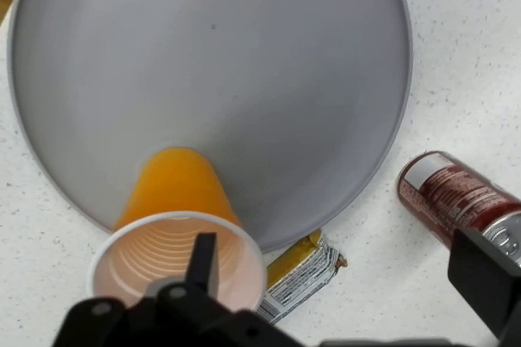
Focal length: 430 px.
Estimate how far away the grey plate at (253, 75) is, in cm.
29.9
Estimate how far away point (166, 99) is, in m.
0.296
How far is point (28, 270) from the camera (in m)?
0.342
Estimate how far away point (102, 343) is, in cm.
9.3
